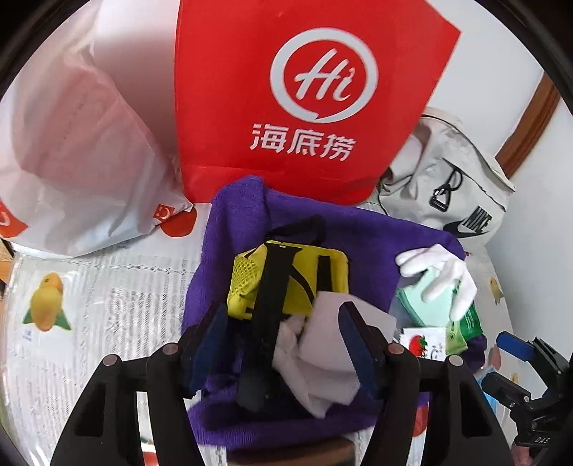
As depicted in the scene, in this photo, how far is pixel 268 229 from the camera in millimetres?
207

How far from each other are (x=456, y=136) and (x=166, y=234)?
1.180ft

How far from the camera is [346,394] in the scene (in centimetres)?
13.8

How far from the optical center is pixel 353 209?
0.757 ft

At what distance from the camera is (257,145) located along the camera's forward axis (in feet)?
0.584

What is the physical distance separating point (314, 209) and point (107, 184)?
0.629ft

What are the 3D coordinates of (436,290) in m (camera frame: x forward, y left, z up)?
(0.195, -0.167, -0.045)

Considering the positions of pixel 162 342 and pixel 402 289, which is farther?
pixel 402 289

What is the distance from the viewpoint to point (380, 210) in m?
0.306

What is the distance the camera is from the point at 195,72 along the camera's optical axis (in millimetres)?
110

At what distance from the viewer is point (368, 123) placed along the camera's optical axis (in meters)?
0.166

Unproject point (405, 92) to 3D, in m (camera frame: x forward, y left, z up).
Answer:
(0.136, -0.110, 0.140)

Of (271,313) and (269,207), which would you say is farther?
(269,207)

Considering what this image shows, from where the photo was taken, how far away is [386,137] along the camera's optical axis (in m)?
0.182

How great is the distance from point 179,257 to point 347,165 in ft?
0.625

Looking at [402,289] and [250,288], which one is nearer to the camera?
[250,288]

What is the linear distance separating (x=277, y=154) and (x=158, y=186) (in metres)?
0.123
